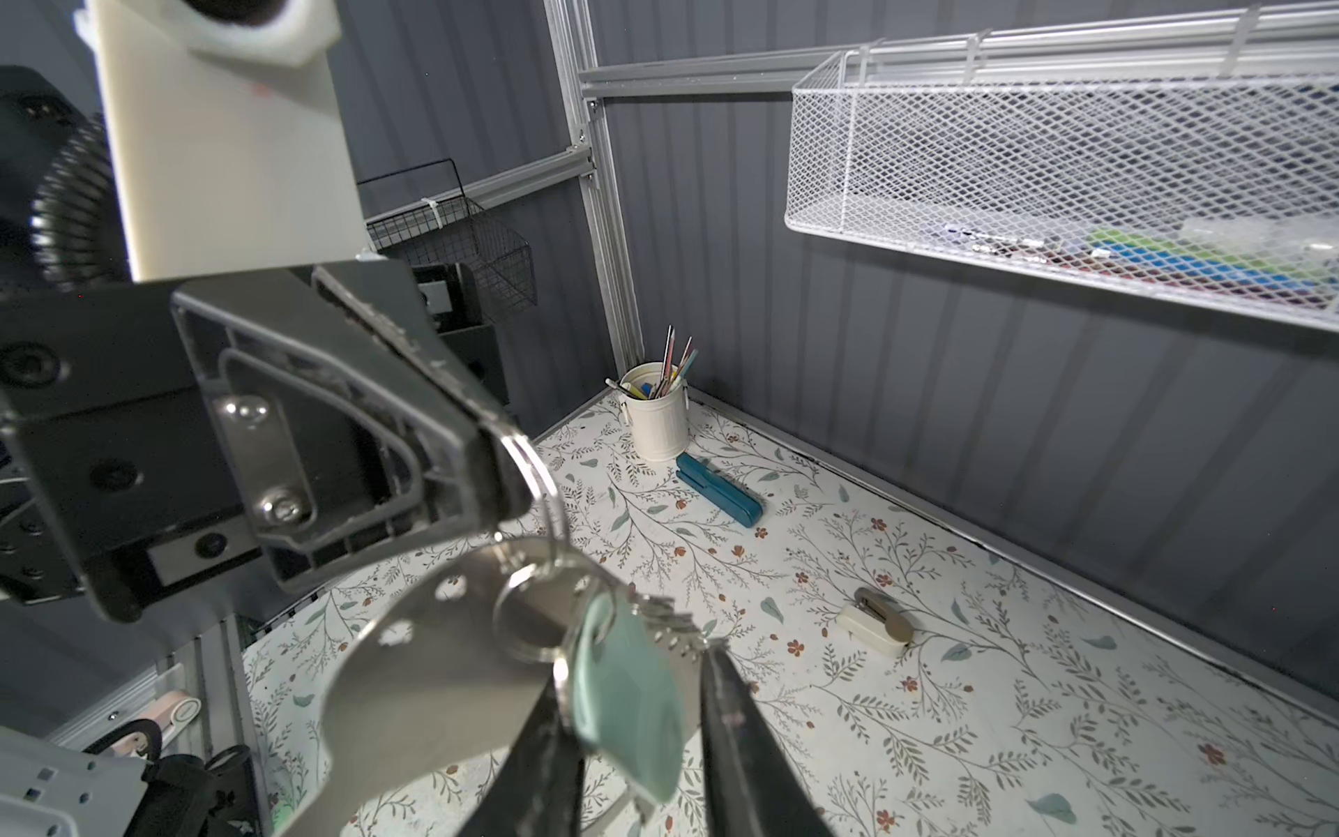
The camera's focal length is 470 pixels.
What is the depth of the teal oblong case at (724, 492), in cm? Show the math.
Real span ≈ 14.4 cm
Endpoints: (676, 458), (760, 518)
Apparent span = √((760 − 676)² + (518 − 458)²) = 103 px
Depth = focal length × real span ÷ apparent span = 470 × 14.4 ÷ 103 = 65.7 cm
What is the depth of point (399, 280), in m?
0.111
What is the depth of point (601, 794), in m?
0.432
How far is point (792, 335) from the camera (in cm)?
67.2
